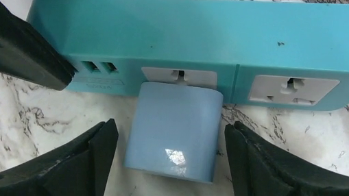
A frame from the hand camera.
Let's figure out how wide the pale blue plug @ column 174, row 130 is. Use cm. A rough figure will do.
4 cm
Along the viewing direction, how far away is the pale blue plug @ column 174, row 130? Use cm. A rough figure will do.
12 cm
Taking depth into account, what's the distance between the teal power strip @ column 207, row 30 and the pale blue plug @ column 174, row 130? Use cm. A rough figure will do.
5 cm
